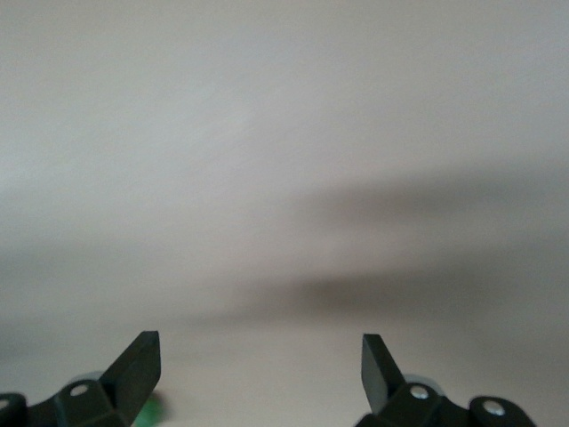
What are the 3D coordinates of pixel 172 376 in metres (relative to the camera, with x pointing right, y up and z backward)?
(-0.092, -0.130, -0.275)

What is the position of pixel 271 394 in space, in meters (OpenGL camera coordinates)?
(-0.012, -0.140, -0.267)

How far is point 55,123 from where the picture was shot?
252 mm

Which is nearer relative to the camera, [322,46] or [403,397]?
[403,397]

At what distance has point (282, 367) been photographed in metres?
0.262

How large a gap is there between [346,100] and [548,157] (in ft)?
0.435

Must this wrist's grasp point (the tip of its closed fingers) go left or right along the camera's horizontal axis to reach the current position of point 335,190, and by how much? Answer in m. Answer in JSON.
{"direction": "right", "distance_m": 0.044}

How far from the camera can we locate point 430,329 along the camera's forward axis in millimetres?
243

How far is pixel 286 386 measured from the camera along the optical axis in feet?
0.867

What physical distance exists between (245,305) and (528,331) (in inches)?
7.83

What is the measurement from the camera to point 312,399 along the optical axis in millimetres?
263

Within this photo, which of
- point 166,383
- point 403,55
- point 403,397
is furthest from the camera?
point 166,383

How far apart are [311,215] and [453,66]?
130mm

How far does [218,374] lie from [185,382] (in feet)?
0.096

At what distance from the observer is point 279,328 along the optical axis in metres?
0.257

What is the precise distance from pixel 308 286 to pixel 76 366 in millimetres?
209

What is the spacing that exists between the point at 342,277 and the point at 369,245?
0.029 metres

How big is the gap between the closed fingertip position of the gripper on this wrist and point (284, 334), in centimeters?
9.9

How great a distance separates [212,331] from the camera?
0.264m

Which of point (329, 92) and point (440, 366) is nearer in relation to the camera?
point (329, 92)

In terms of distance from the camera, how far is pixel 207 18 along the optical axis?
0.741 feet

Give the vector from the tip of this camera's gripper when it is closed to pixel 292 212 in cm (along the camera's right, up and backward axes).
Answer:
(1.5, 6.2, -7.7)

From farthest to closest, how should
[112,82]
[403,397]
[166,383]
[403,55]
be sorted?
[166,383] > [112,82] > [403,55] > [403,397]

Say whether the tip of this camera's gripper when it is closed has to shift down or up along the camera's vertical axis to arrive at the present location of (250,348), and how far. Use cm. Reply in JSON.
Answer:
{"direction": "down", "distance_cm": 4.2}

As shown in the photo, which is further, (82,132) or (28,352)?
(28,352)

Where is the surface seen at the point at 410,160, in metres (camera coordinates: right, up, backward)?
(0.081, 0.036, -0.226)

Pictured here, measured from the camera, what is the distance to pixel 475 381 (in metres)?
0.245
